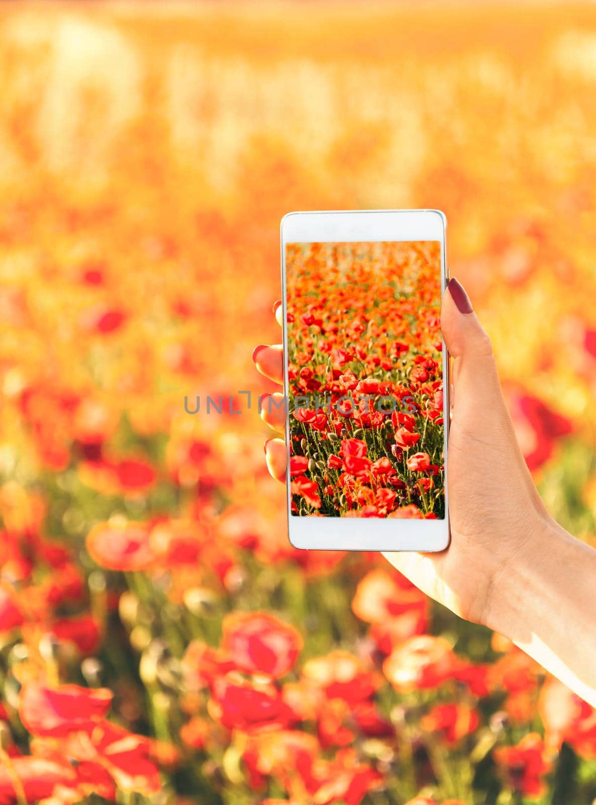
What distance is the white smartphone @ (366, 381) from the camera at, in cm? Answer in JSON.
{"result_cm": 56.3}
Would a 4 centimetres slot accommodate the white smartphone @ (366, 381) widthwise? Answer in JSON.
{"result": false}
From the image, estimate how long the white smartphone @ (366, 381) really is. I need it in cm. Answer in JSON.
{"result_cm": 14.9}
